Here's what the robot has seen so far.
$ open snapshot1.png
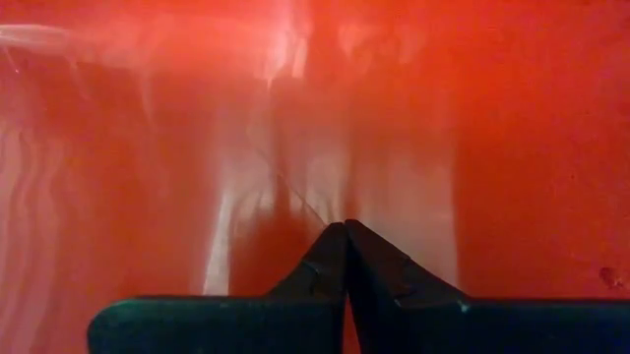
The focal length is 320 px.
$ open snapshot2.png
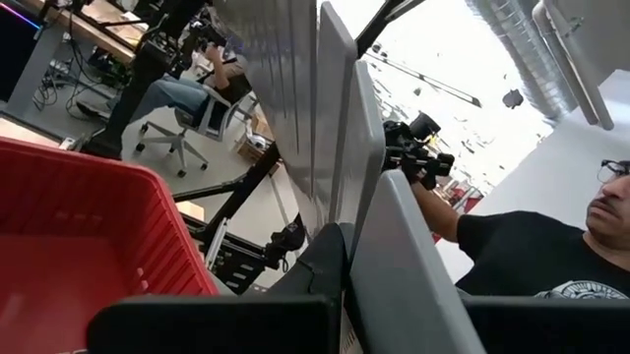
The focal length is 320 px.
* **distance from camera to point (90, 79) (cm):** 263.2
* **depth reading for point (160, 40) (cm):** 71.5
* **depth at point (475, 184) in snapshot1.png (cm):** 12.3
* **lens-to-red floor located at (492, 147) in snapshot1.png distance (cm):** 12.8
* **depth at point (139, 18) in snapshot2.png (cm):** 220.4
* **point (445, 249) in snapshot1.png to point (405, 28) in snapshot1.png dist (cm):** 9.4
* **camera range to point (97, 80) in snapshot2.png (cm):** 269.3
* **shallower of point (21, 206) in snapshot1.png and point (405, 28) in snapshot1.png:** point (21, 206) in snapshot1.png
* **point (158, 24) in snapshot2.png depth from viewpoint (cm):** 70.9
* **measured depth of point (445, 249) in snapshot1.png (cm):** 11.8
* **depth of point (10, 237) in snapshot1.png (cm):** 11.0
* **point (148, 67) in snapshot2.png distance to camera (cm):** 71.5
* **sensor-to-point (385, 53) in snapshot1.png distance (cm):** 13.4
